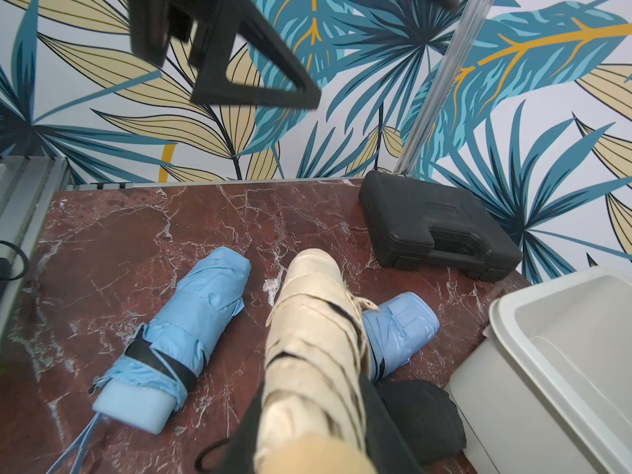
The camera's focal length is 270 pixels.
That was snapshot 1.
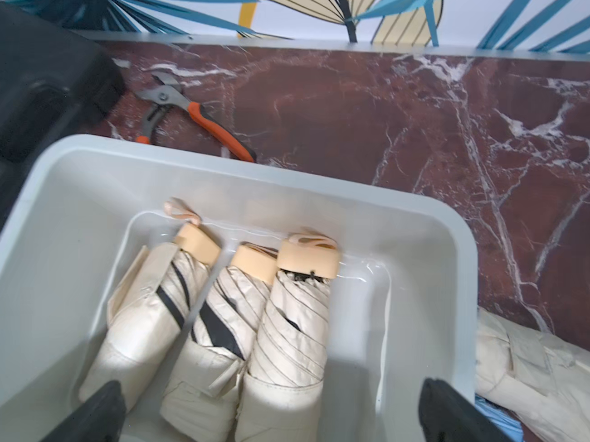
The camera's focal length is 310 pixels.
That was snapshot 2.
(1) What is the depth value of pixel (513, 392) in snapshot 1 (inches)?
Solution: Approximately 7.8 inches
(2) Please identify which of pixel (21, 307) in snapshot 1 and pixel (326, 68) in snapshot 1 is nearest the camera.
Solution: Pixel (21, 307) in snapshot 1
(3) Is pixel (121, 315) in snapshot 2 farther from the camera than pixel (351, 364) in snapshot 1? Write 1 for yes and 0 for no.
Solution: 1
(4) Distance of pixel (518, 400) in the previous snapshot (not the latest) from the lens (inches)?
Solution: Approximately 7.7 inches
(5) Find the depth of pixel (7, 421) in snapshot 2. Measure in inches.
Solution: Approximately 7.7 inches
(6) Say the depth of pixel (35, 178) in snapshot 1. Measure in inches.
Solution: Approximately 15.0 inches
